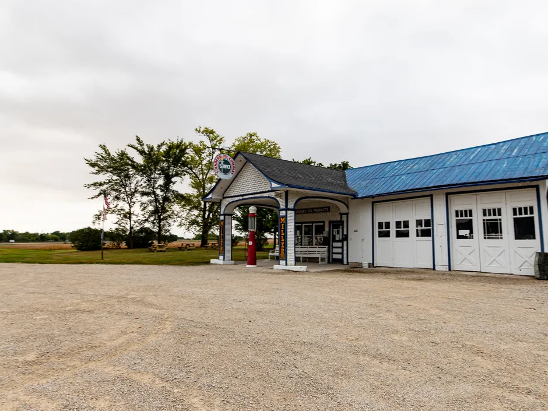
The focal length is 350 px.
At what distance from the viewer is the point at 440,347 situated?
4.61 m

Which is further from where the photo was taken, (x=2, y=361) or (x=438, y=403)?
(x=2, y=361)

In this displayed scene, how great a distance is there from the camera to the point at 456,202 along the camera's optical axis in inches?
553

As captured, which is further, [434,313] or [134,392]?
[434,313]

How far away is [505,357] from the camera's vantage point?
417cm

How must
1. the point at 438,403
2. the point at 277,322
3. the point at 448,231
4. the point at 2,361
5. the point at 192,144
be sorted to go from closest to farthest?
the point at 438,403 → the point at 2,361 → the point at 277,322 → the point at 448,231 → the point at 192,144

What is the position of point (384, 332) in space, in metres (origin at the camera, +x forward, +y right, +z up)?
(5.37, 1.74, -1.99)

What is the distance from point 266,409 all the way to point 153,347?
2.40 m

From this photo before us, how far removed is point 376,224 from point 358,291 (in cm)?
814

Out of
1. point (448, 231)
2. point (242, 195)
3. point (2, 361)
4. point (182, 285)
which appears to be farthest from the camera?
point (242, 195)

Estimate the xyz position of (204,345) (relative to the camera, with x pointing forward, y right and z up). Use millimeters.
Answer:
(4902, -918, -1919)

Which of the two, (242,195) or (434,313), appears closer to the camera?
(434,313)

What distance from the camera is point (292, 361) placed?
13.9ft

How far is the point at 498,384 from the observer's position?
11.3 ft

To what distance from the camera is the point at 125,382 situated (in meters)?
3.79

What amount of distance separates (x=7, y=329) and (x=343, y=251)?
1479 centimetres

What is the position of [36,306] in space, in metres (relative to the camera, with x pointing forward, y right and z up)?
(7.88, -4.96, -2.15)

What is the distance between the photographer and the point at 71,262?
21.7 metres

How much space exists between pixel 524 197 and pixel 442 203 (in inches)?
117

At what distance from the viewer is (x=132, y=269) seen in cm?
1681

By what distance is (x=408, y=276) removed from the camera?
12842 mm

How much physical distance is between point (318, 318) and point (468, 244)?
10055 mm

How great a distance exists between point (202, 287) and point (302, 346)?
618cm
